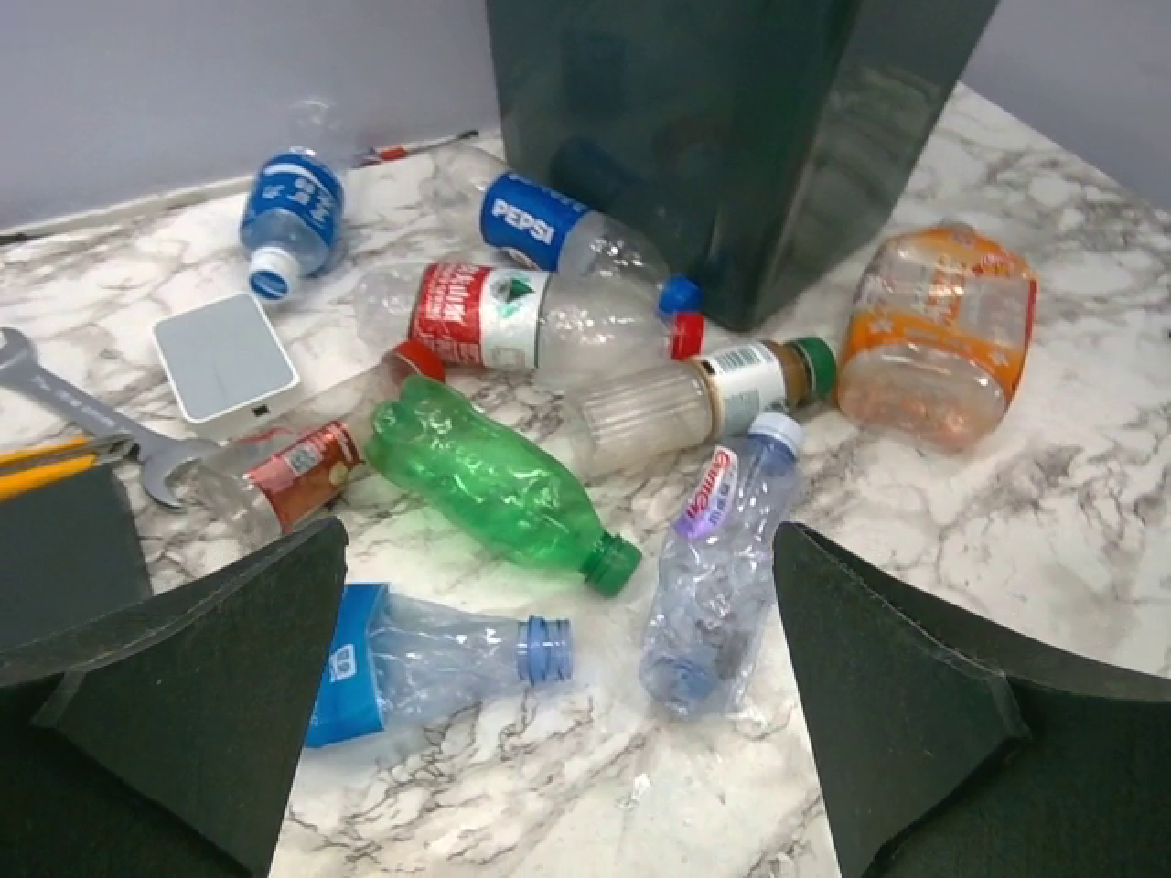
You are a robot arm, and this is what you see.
Someone faces the lens and wants the orange juice bottle at pixel (941, 324). Starting from the blue label at pixel (526, 218), which way should they reach, their right or left?
[a] right
[b] left
Answer: b
Scanning the image like a line of Arabic text, which would you come to first, the blue label at pixel (526, 218) or the orange juice bottle at pixel (941, 324)?
[a] the orange juice bottle
[b] the blue label
Answer: a
In a smallest-to-largest lineup, would putting the red label at pixel (302, 476) before the orange juice bottle at pixel (941, 324) be a mistake?
[a] yes
[b] no
Answer: b
Which would need a bigger patch of clear table to be put down, the blue label at pixel (526, 218) or the orange juice bottle at pixel (941, 324)?
[a] the orange juice bottle
[b] the blue label
Answer: a
Using the usual image convention with the origin at the top-left corner, which has a smaller row index: the blue label at pixel (526, 218) or the red label at pixel (302, 476)?
[a] the blue label
[b] the red label
Answer: a
